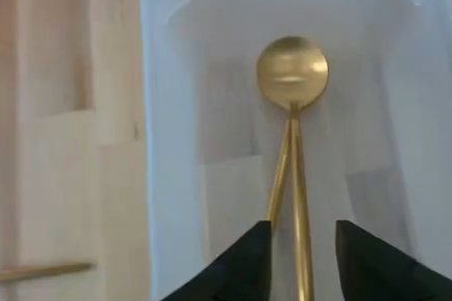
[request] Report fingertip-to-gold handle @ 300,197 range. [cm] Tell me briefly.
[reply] The gold handle @ 300,197 sits 7.2 centimetres from the gripper's fingertips.
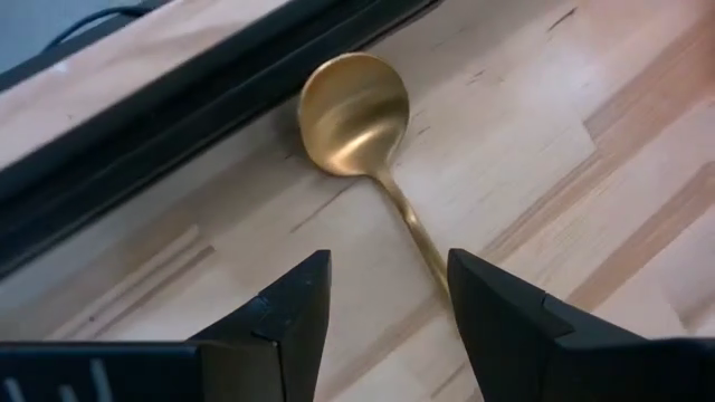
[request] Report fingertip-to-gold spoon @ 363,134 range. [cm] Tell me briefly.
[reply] The gold spoon @ 363,134 sits 4.2 centimetres from the gripper's fingertips.
